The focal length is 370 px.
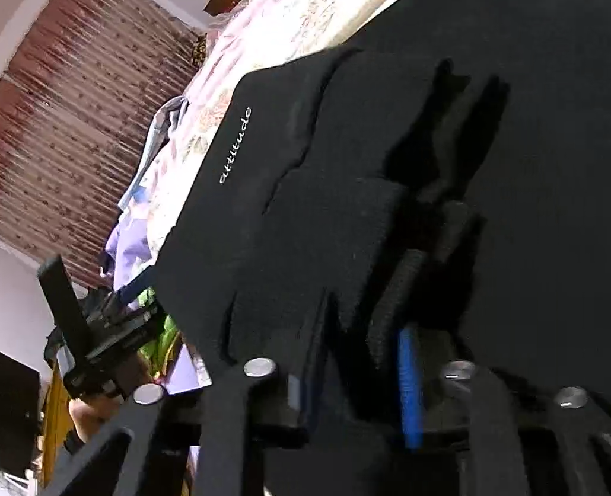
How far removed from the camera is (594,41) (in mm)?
81

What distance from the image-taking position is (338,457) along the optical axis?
0.402ft

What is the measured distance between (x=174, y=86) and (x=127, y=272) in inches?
148.49

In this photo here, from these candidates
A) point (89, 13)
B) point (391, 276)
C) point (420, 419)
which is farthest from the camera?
point (89, 13)

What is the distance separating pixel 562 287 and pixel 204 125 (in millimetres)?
599

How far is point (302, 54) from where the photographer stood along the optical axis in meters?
0.375

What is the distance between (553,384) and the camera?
0.255 feet

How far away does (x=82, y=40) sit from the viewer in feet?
10.454

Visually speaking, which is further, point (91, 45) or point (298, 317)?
point (91, 45)

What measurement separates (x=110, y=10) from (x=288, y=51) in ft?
14.447

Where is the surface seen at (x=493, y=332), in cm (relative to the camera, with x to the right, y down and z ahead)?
(5.4, 2.6, 9.6)

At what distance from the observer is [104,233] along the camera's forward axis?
3.900 meters

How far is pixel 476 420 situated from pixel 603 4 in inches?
5.63

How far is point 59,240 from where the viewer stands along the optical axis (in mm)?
3655

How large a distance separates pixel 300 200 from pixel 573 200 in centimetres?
9.3

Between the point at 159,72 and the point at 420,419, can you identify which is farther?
the point at 159,72

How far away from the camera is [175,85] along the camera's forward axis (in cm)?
388.0

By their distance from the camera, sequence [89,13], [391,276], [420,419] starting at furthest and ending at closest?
[89,13], [391,276], [420,419]

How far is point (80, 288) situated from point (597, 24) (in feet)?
15.767

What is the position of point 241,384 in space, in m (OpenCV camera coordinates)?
(-0.015, 0.031, 0.078)

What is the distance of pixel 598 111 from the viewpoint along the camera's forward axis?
80mm

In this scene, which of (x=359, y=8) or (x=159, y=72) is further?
(x=159, y=72)

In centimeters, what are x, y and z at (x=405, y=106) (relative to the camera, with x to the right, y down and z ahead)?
(3.6, -5.2, 12.4)
